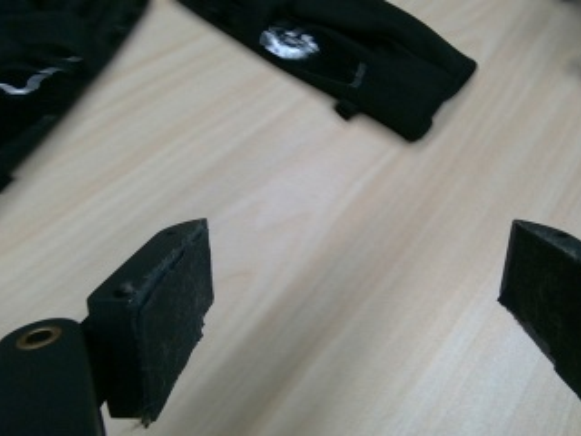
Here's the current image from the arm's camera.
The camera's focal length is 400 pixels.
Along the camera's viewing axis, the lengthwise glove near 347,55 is 9 in out.
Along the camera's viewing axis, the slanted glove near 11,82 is 8 in out.
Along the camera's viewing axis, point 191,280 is 3 in out.
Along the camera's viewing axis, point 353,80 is 9 in out.
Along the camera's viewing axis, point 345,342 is 7 in out.
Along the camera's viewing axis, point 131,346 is 3 in out.
